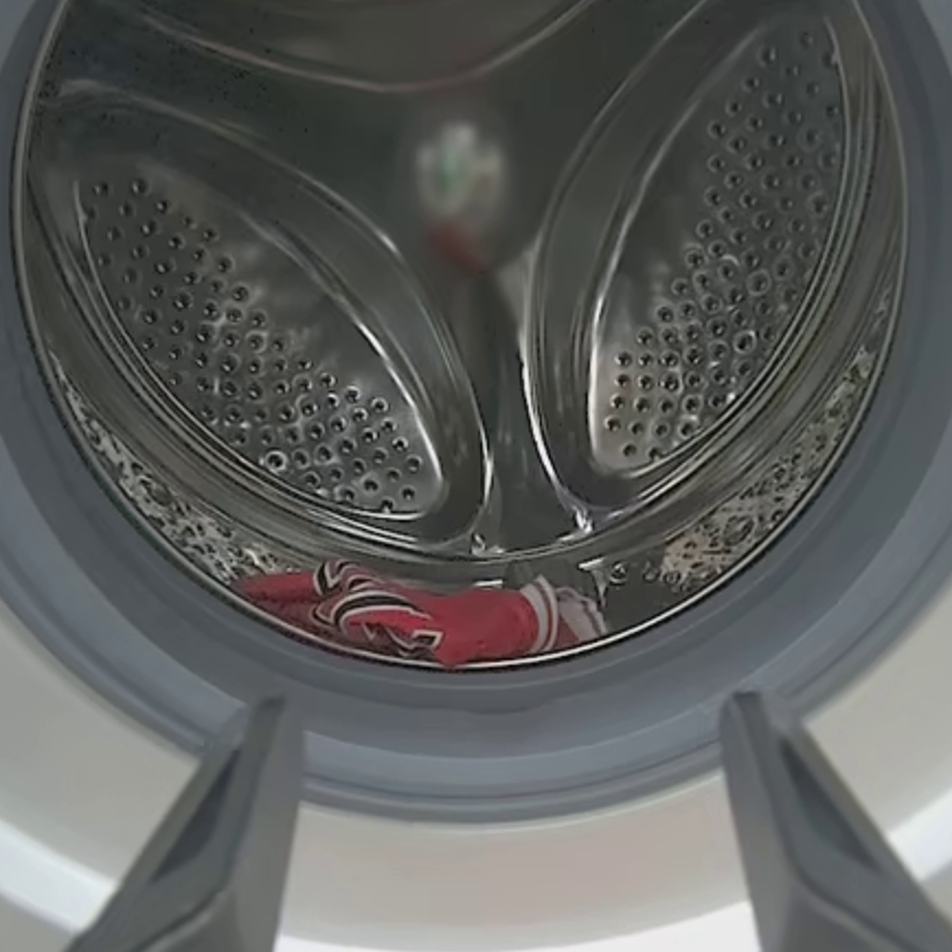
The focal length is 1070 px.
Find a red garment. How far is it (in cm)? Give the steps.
Location: (349, 606)
Opposite edges: (254, 601), (601, 632)
Size in the image = sqrt((601 - 254)^2 + (632 - 601)^2) = 348 px
Real size ≈ 12.0 cm
Depth = focal length * real size / size in the image = 1070 * 12.0 / 348 = 36.9 cm
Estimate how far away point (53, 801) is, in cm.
35.8
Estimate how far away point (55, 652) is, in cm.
33.6
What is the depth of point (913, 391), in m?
0.32
